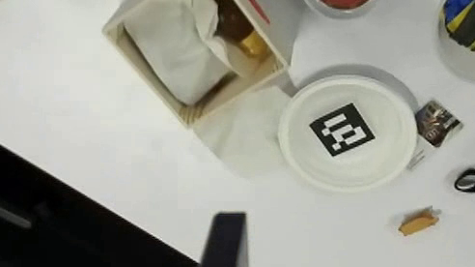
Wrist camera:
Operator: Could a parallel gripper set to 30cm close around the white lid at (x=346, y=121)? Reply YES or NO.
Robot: YES
